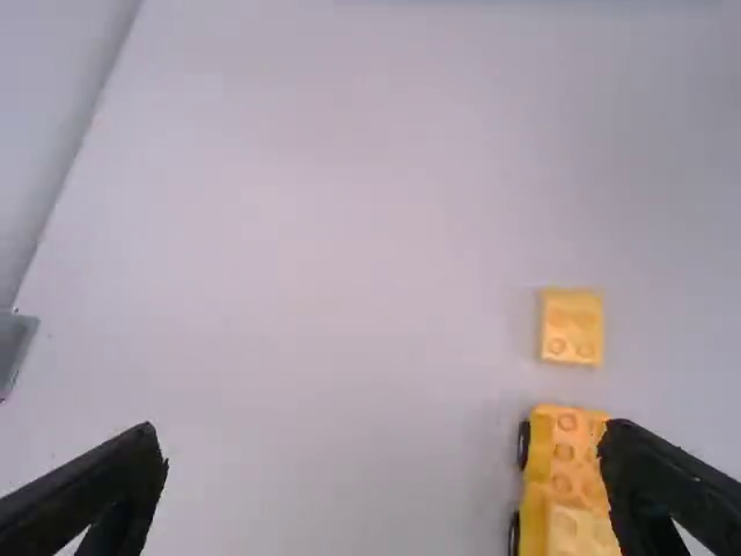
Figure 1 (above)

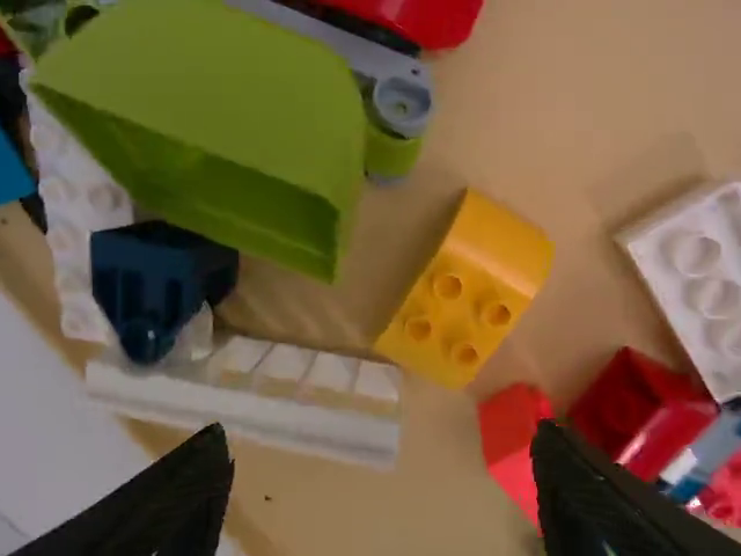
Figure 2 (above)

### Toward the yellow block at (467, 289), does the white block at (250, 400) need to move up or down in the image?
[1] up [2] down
1

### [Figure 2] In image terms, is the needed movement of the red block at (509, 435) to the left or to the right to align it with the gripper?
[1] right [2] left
2

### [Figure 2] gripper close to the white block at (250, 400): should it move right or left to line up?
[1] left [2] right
1

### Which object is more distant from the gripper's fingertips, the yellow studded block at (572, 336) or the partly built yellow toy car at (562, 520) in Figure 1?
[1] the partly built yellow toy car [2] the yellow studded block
2

